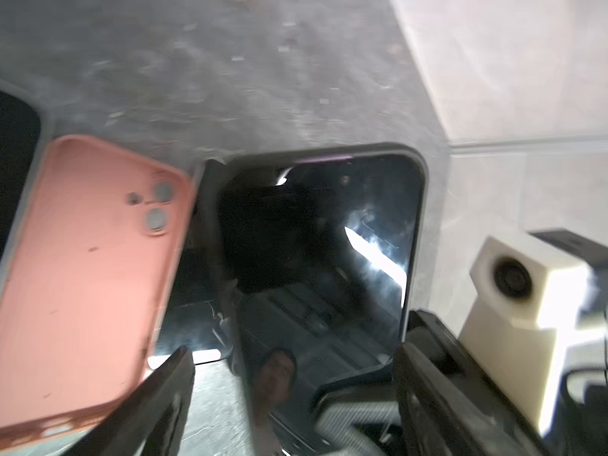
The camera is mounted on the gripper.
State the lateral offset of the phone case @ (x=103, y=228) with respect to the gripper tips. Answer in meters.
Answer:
0.109 m to the left.
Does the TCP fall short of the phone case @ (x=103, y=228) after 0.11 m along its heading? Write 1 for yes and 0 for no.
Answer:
0
